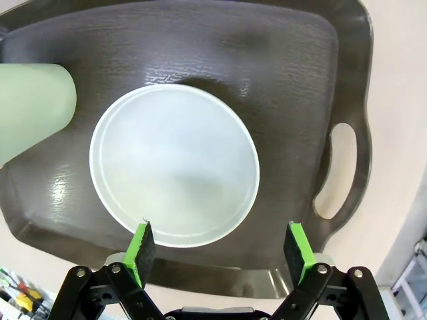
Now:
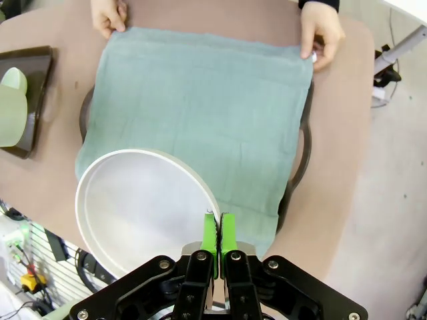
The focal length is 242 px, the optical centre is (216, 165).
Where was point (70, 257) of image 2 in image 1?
hidden
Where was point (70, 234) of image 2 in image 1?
[34, 278]
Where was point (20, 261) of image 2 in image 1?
[9, 285]
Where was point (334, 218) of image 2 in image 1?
[380, 243]
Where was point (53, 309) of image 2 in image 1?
out of view
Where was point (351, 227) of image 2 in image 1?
hidden
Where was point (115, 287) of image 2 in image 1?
on the gripper
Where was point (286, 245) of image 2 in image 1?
hidden
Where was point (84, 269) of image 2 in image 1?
hidden
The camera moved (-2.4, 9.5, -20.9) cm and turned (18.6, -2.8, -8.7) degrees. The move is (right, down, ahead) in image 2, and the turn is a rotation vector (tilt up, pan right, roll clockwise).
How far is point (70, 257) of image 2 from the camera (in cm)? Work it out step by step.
In image 1: hidden, so can't triangulate
Estimated depth ≈ 64.8 cm
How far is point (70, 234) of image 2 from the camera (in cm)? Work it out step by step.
In image 1: (34, 278)
Lens distortion: too large to triangulate
Estimated depth ≈ 47.4 cm
